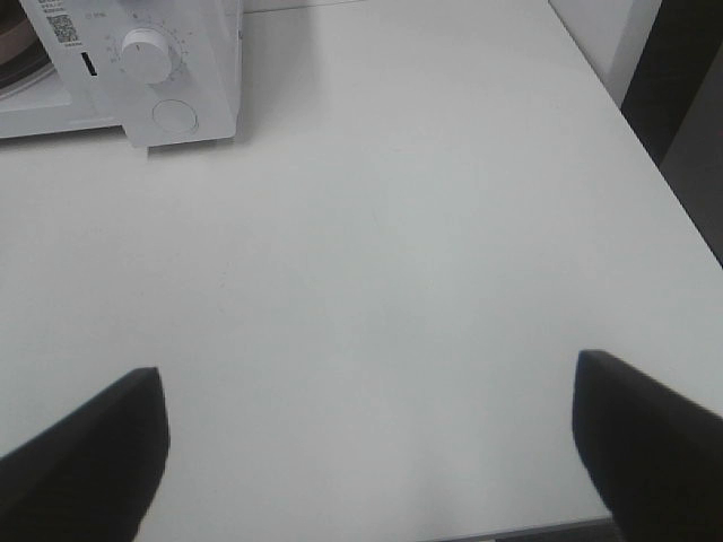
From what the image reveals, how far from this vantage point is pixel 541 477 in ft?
1.099

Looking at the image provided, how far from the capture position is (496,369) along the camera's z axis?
37.6 centimetres

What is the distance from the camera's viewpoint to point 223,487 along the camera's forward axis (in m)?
0.339

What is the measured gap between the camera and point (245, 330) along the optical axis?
0.403 metres

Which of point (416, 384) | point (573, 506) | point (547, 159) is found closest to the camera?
point (573, 506)

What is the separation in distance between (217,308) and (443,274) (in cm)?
17.0

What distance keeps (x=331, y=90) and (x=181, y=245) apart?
0.225m

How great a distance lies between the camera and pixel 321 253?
1.451ft

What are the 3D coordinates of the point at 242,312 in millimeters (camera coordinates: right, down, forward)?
(-87, 45, 412)

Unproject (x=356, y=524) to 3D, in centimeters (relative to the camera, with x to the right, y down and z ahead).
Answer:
(-0.3, 15.5, 32.3)

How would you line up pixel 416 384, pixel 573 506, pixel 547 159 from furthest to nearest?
pixel 547 159 → pixel 416 384 → pixel 573 506

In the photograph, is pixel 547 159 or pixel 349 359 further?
pixel 547 159

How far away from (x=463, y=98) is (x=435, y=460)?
349 millimetres

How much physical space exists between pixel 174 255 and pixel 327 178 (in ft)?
0.468

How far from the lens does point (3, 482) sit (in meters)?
0.077

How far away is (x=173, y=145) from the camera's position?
20.78 inches

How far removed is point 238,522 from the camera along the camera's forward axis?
32.7 centimetres

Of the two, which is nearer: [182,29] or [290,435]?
[290,435]

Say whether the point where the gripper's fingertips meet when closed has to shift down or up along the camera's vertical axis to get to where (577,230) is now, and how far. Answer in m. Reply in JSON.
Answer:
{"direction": "up", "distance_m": 0.047}

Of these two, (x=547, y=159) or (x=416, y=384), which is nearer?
(x=416, y=384)

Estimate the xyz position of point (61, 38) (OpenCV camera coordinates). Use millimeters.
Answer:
(-217, -154, 414)

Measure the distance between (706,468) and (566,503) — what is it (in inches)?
11.06

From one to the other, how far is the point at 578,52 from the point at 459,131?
7.08 inches

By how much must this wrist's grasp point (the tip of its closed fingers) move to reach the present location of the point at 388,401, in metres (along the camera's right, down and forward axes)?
(0.017, 0.066, 0.246)

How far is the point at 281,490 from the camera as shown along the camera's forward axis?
1.103 feet

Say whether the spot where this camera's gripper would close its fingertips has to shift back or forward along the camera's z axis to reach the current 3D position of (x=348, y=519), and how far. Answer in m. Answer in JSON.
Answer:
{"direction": "forward", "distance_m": 0.204}

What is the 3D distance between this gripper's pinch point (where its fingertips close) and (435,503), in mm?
241
